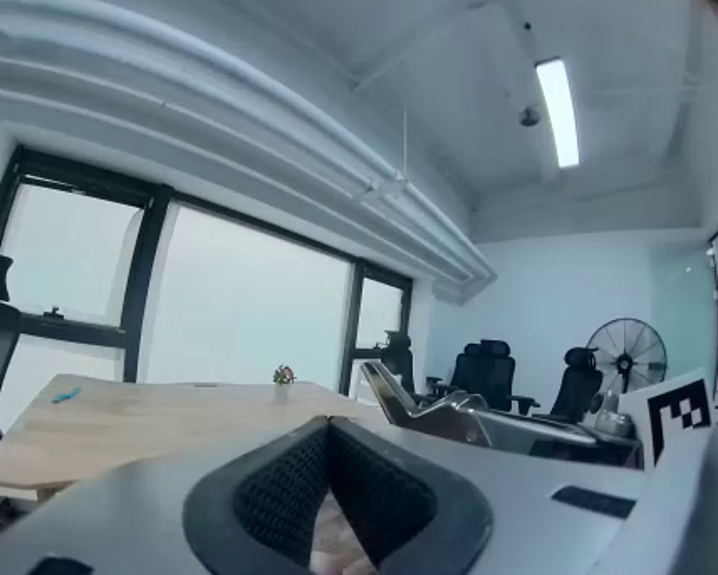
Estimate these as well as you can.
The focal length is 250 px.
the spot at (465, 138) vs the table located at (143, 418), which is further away Ranking the spot at (465, 138) and the table located at (143, 418) by depth, the farther comes out as the spot at (465, 138).
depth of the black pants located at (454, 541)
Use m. No black pants in view, so I can't say.
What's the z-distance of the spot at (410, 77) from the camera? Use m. The spot at (410, 77) lies at roughly 1.89 m from the camera.
